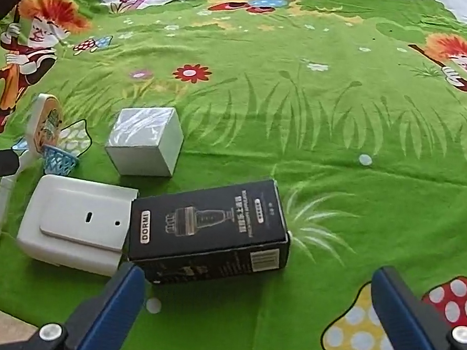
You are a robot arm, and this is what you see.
Quick check: width of the black DORMI box located at (229, 231)?
(A) 7 cm (B) 5 cm (C) 11 cm
Answer: B
In terms of distance to the camera, which is greater: the black DORMI box located at (229, 231) or the white cube box located at (144, 140)?
(A) the white cube box (B) the black DORMI box
Answer: A
Compute the norm of the vector from the white cube box located at (144, 140) to the black DORMI box located at (229, 231).
(A) 9 cm (B) 37 cm (C) 5 cm (D) 18 cm
Answer: A
What's the distance from my viewpoint to the green cartoon cloth?
(A) 40 cm (B) 26 cm
Answer: B
